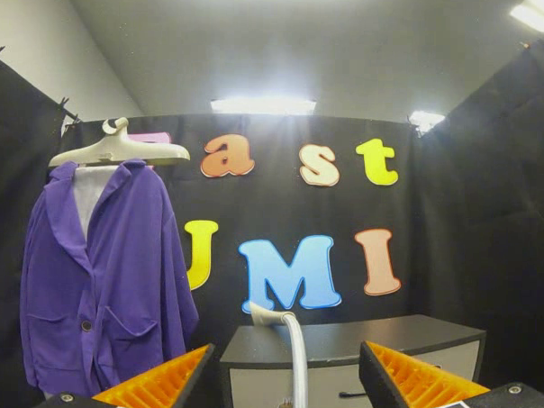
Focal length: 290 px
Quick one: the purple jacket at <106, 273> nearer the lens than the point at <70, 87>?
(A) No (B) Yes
B
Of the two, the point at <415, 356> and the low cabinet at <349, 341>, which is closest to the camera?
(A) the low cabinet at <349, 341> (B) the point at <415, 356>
B
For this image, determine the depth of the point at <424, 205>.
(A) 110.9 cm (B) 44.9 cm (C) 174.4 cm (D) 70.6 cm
A
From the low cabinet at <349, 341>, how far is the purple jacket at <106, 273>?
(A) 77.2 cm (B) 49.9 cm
B
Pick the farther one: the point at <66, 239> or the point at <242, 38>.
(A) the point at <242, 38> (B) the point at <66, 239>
A
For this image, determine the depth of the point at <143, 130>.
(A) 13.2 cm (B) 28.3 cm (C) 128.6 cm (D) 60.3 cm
C
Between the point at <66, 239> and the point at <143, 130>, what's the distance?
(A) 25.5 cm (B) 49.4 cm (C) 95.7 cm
C
